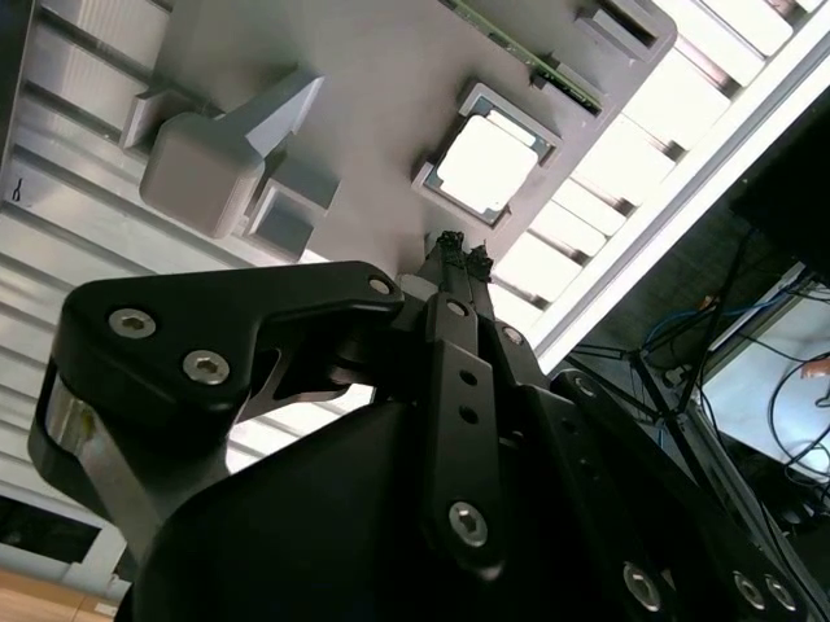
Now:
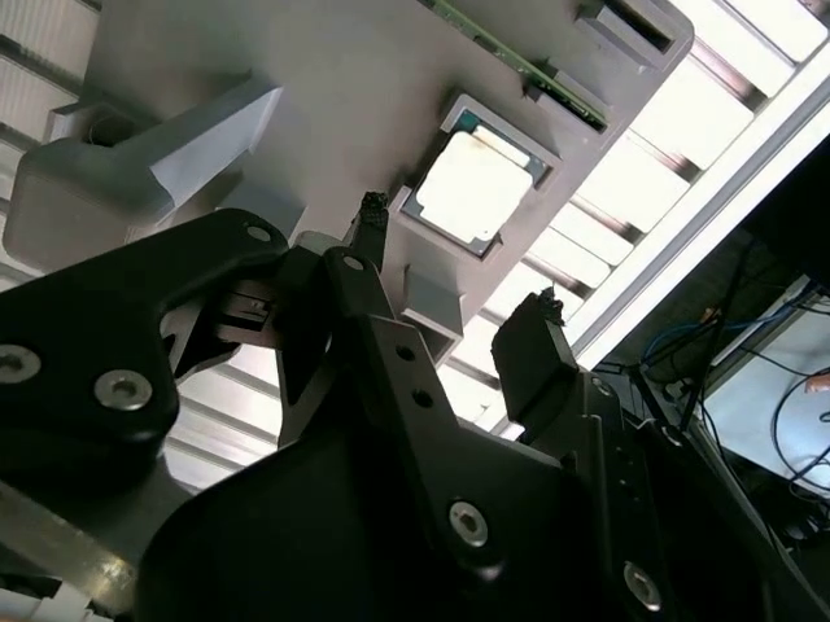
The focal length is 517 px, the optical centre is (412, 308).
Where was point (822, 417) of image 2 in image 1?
[818, 403]
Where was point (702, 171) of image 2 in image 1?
[686, 152]
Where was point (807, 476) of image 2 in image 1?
[802, 460]
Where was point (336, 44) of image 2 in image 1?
[371, 40]
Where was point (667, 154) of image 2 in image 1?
[656, 137]
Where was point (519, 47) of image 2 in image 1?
[527, 42]
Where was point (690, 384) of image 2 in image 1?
[689, 370]
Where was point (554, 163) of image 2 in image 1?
[556, 143]
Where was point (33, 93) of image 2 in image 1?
[108, 82]
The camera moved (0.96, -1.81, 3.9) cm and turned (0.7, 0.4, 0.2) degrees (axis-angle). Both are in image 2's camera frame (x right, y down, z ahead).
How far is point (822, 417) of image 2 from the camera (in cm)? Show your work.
Same point in image 1: (818, 403)
Lens distortion: small
With the camera's turn undone = (818, 403) rotated by (-0.7, -0.4, -0.2) degrees = (813, 408)
Parallax in x = 813 − 822 = -9 px, too small to triangulate
Depth by eye ≈ 129.0 cm
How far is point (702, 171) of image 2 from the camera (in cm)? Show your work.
Same point in image 1: (686, 152)
Lens distortion: small
With the camera's turn undone = (686, 152) rotated by (-0.7, -0.4, -0.2) degrees = (680, 158)
Parallax in x = 680 − 702 = -22 px
Pixels from centre = 680 − 412 = 268 px
Depth = (focal length × move right − pixels from centre × move ahead) / parallax = (517 × 0.96 − 268 × 3.9) / (-22) = (496.32 − 1045.2) / (-22) = -548.88 / (-22) = 24.9 cm
